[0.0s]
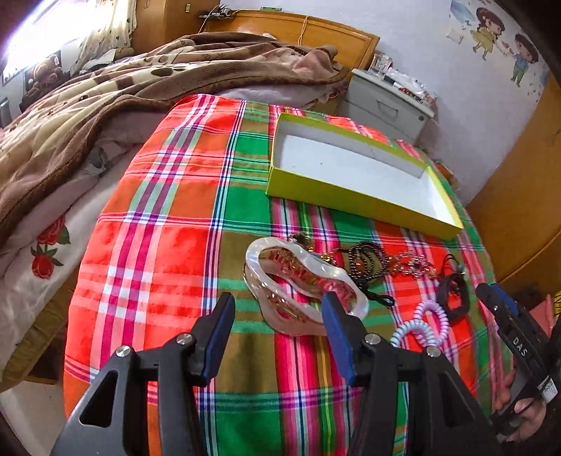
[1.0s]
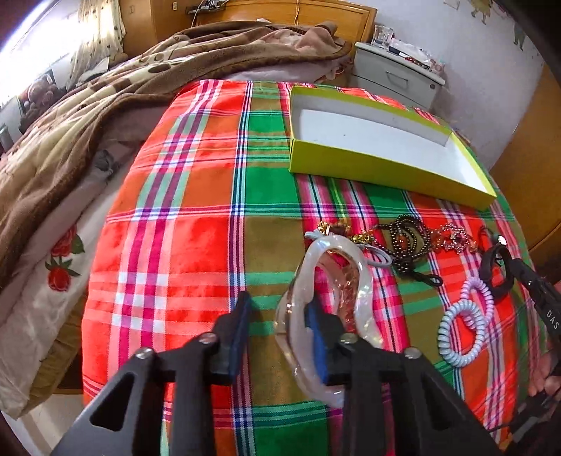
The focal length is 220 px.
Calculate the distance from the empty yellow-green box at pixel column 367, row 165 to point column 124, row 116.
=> 42.1 cm
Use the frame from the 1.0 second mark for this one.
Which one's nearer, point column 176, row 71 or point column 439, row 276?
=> point column 439, row 276
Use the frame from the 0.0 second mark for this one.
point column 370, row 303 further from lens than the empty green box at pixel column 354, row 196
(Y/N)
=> N
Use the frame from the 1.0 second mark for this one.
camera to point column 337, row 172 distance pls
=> 17.7 cm
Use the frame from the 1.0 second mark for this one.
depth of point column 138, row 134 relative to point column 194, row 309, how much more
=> 20.9 cm
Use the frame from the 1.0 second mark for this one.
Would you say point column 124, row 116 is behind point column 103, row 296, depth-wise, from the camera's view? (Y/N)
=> Y
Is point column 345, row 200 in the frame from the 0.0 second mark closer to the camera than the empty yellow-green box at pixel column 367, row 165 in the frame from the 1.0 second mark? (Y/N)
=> N
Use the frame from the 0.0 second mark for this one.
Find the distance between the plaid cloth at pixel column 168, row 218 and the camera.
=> 17.3 cm
